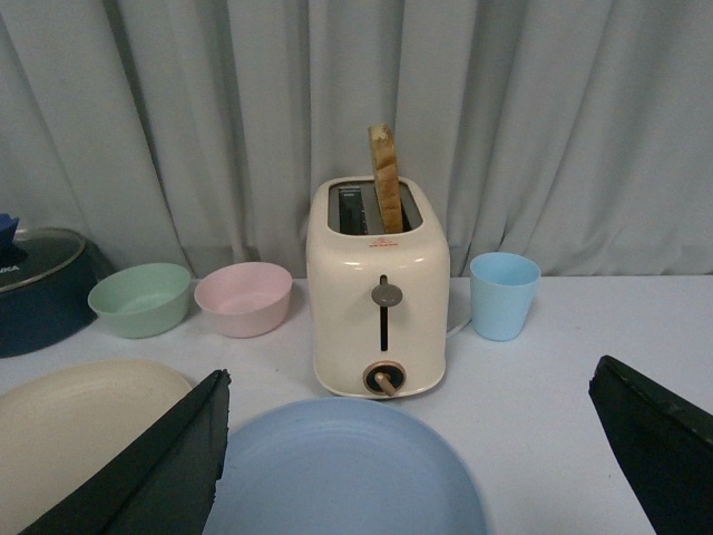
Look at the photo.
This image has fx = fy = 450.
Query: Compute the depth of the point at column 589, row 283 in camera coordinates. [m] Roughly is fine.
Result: 0.62 metres
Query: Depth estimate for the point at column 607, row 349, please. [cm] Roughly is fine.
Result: 50 centimetres
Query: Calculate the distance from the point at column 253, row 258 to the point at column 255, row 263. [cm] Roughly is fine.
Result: 3 centimetres
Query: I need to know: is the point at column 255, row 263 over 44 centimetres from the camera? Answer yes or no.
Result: yes
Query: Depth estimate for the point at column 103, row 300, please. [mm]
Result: 547 millimetres
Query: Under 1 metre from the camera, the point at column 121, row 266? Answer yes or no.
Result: yes
